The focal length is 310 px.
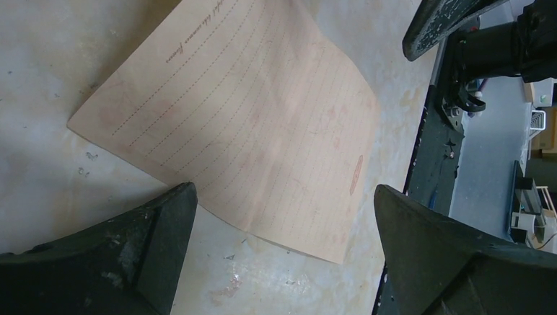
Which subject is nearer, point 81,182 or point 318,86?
point 81,182

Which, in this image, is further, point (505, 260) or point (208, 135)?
point (208, 135)

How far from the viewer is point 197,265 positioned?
160 millimetres

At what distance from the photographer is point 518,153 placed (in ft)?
2.289

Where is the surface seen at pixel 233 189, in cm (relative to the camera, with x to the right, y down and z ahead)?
(-2.5, 1.8, 17.3)

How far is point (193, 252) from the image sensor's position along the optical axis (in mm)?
158

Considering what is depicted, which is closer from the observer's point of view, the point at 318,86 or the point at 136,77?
the point at 136,77

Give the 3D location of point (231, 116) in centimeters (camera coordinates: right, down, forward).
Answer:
(-2.6, -2.3, 17.1)

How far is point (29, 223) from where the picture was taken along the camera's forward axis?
113mm

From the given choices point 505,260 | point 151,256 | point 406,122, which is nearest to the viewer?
point 505,260

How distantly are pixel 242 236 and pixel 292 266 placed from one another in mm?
50

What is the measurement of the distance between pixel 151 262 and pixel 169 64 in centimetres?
9.0

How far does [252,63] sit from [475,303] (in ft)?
0.502

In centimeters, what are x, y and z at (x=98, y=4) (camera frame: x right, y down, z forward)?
(-7.3, -6.2, 12.5)

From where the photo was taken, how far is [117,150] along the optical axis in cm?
13.2

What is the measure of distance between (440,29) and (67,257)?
14.8 cm

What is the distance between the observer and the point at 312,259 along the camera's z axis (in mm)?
222

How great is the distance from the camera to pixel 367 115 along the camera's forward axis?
26.8cm

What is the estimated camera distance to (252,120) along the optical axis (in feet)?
0.594

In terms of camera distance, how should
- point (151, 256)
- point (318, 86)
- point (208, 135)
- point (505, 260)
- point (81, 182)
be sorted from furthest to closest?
point (318, 86)
point (208, 135)
point (81, 182)
point (151, 256)
point (505, 260)

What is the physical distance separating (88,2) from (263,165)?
0.376 ft

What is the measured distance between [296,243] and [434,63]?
291mm

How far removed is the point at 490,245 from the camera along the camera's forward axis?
77 mm
